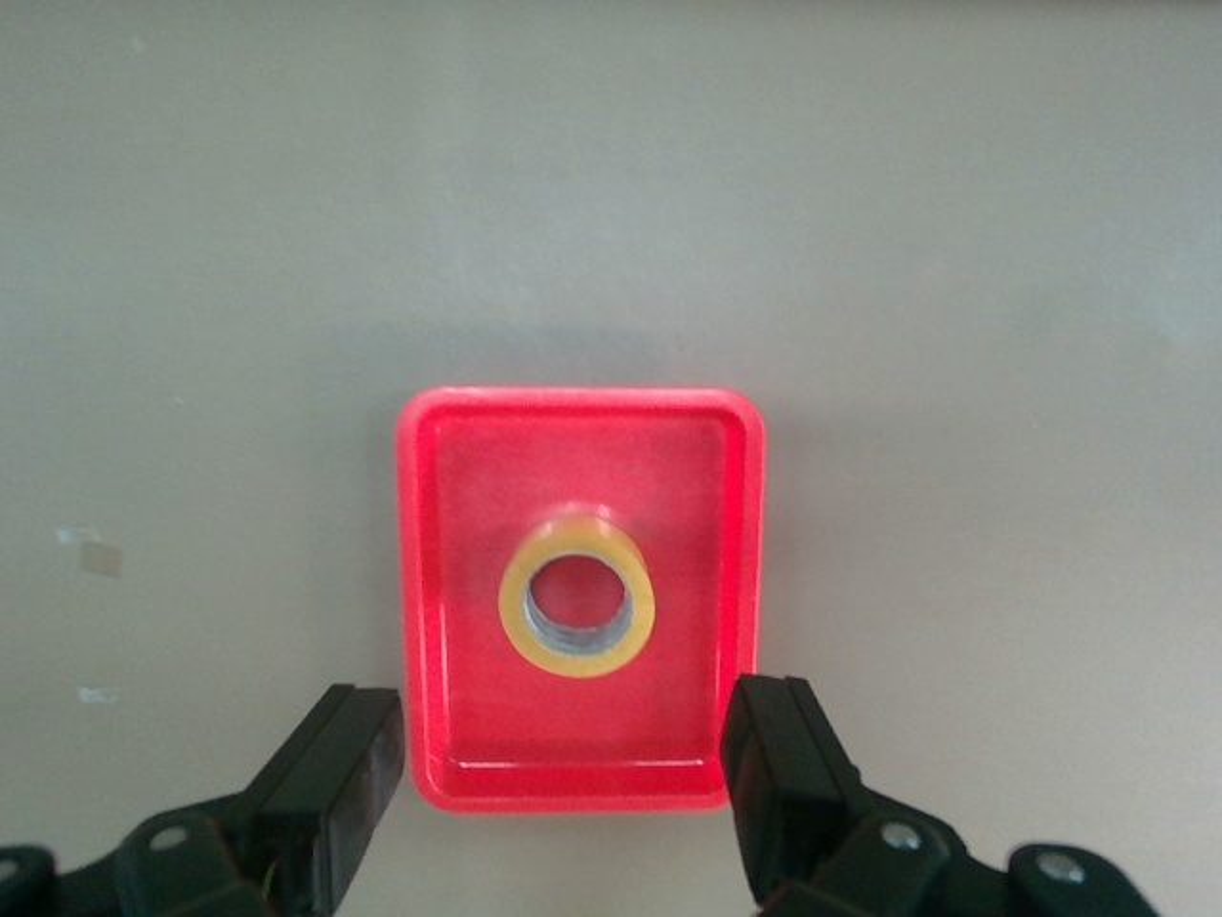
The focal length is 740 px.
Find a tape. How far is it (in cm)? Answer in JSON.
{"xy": [558, 648], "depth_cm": 54.4}
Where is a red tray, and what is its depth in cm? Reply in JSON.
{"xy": [646, 469], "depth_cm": 56.4}
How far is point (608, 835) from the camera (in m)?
0.615
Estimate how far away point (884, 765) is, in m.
0.610
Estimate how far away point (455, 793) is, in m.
0.579
